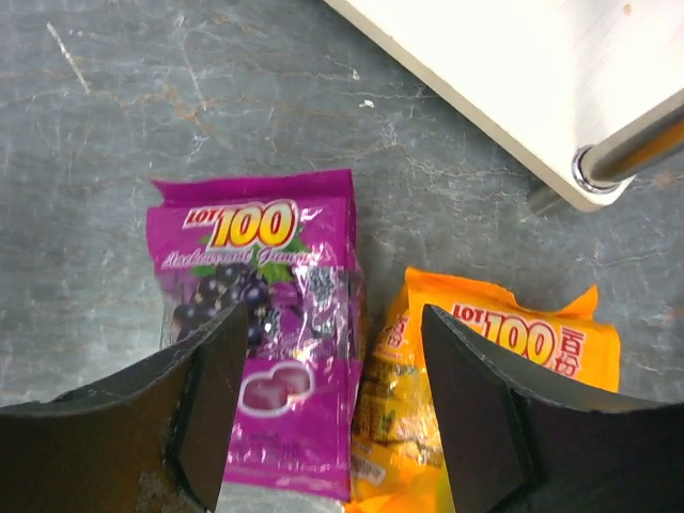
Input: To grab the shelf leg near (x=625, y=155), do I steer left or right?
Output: right
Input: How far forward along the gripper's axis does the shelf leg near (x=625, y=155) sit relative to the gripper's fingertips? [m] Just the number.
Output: 0.094
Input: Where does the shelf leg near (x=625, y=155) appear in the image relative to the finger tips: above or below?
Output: above
